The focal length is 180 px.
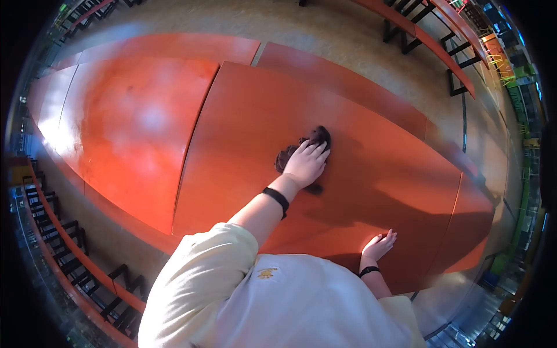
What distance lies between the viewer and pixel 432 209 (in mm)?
560

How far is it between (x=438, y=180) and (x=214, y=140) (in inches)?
34.75

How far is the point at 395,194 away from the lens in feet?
1.727

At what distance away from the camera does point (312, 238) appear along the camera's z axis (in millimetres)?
517

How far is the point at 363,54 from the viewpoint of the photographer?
1.259 m

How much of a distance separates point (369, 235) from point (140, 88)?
98.9cm

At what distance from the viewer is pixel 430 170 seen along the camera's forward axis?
536 millimetres

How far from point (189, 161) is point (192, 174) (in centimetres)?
4.0

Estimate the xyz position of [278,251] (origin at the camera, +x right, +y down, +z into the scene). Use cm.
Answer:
(-0.8, 26.7, 52.9)

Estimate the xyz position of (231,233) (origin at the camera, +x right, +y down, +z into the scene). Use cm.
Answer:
(-8.7, 11.3, 28.9)

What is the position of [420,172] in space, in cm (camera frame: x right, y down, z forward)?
(53.4, 1.6, 53.2)

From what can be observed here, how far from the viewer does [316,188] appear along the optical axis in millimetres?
502

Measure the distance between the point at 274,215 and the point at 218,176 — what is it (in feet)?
0.684

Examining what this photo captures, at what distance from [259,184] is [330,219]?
0.788ft

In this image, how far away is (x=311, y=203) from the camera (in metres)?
0.506

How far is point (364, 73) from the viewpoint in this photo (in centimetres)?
127.6

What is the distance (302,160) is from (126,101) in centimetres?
69.4

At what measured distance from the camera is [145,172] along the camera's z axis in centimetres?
47.0
